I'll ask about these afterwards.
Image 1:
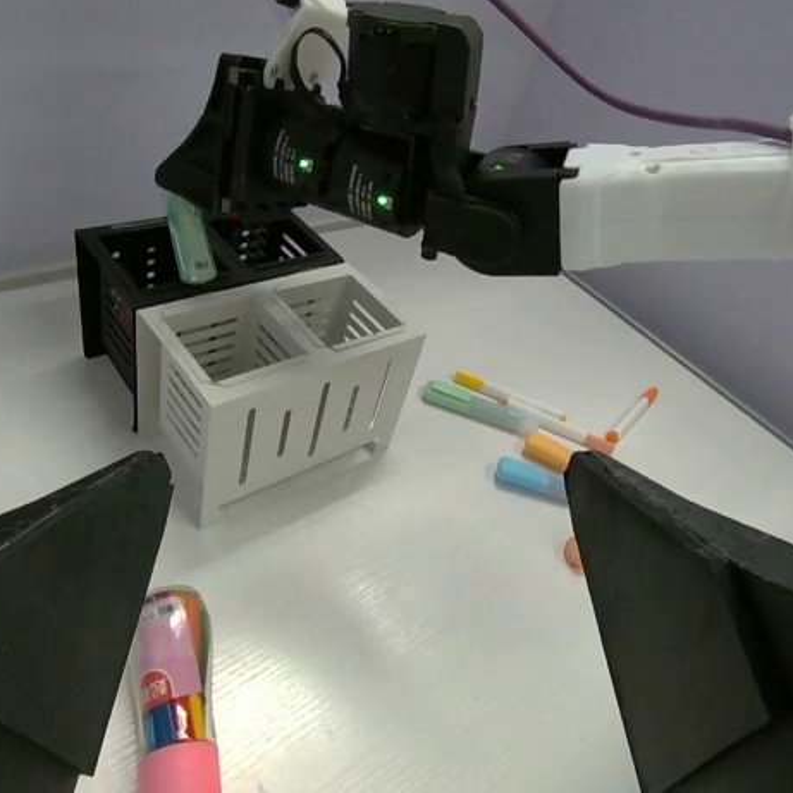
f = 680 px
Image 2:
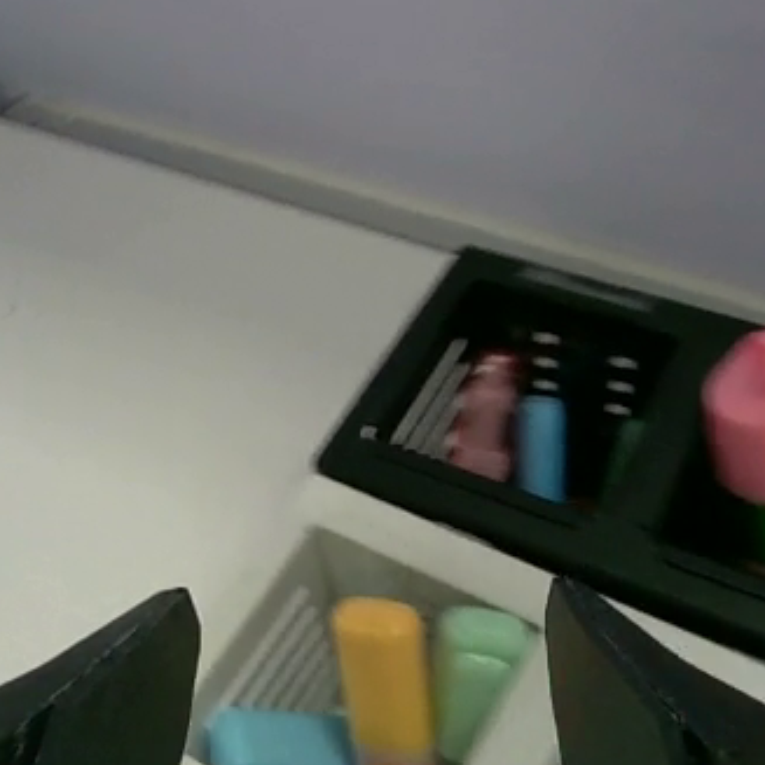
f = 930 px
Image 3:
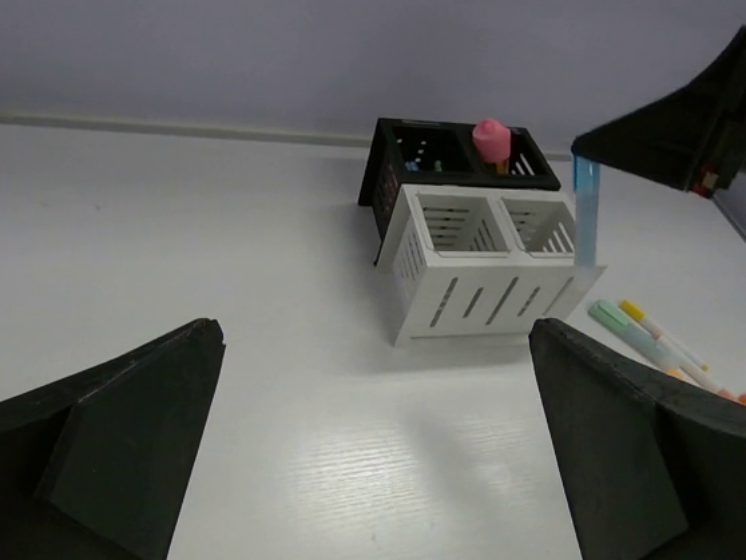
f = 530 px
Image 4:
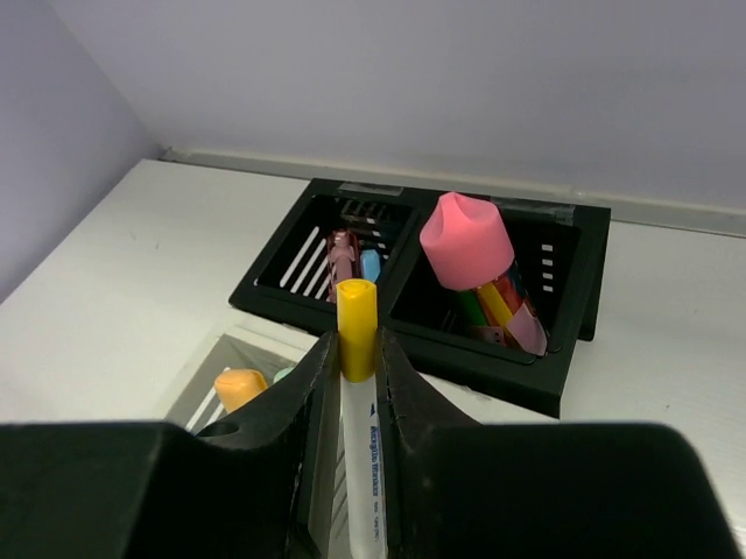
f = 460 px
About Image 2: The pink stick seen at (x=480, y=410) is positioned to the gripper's right.
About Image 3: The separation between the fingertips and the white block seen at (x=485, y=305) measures 375mm.
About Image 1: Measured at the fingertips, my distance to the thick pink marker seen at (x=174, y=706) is 296mm.
